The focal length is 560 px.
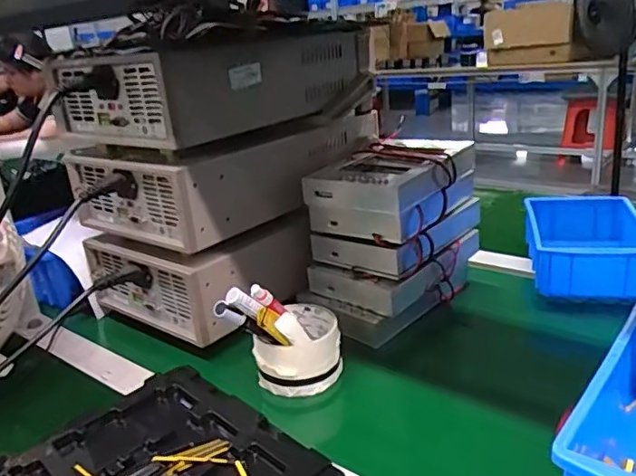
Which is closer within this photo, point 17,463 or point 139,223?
point 17,463

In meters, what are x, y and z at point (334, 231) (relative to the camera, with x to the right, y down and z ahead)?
(0.019, -0.008, 0.630)

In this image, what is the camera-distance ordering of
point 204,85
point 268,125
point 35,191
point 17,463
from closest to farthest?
point 17,463 → point 204,85 → point 268,125 → point 35,191

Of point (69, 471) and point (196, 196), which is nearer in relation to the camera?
point (69, 471)

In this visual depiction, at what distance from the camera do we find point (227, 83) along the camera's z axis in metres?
0.570

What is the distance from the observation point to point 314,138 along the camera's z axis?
26.42 inches

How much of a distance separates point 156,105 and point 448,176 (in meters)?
0.324

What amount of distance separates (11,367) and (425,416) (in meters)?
0.458

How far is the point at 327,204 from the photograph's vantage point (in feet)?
2.039

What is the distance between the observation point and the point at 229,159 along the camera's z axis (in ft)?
1.906

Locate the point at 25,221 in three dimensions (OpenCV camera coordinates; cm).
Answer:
(-45.6, -2.6, 87.9)

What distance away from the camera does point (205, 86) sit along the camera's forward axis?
551mm

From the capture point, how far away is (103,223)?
65.6 centimetres

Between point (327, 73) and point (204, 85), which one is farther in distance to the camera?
point (327, 73)

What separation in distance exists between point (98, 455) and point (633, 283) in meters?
0.574

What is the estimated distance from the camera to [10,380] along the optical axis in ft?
1.912

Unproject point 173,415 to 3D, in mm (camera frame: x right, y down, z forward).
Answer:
(-127, 156, 494)

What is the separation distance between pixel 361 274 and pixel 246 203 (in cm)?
14.6

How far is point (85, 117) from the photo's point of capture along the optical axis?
620 millimetres

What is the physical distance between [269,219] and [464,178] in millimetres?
245

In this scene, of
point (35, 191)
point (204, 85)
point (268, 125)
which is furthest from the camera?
point (35, 191)

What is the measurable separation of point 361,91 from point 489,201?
0.404 meters

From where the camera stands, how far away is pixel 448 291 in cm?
65.8
